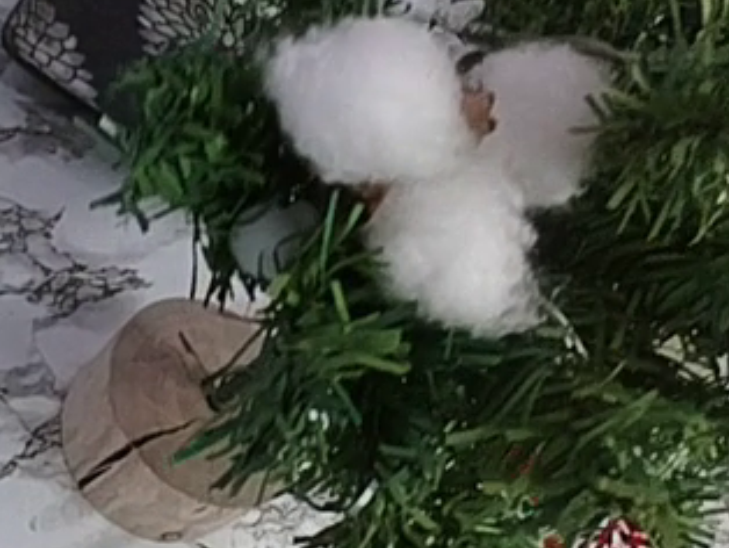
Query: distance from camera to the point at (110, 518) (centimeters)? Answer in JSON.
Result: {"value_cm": 29.6}
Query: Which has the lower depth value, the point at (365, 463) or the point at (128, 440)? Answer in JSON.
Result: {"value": "point at (365, 463)"}
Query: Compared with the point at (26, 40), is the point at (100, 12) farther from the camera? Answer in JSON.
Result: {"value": true}
